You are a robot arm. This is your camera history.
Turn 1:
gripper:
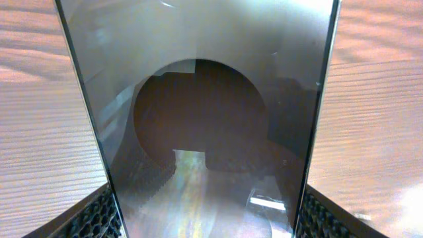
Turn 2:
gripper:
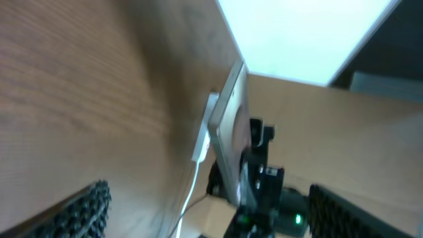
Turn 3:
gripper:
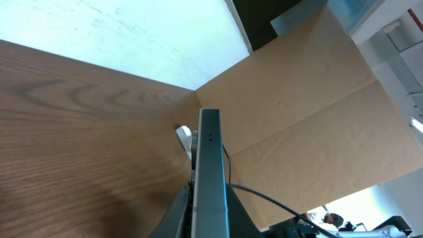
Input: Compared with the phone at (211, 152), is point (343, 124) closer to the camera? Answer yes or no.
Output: No
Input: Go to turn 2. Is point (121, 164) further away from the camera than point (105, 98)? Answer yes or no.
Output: Yes
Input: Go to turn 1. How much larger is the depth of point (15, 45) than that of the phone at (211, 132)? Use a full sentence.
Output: Depth-wise, point (15, 45) exceeds the phone at (211, 132) by 6.3 cm.
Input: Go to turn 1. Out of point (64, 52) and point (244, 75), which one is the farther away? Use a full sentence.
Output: Of point (64, 52) and point (244, 75), the more distant from the viewpoint is point (64, 52).
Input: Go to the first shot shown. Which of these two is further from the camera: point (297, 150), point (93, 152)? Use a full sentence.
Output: Of the two, point (297, 150) and point (93, 152), the farther is point (93, 152).
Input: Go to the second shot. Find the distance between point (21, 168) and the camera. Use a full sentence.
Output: The range from the camera to point (21, 168) is 21.1 cm.
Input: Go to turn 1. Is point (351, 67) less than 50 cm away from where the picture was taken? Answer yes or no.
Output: Yes
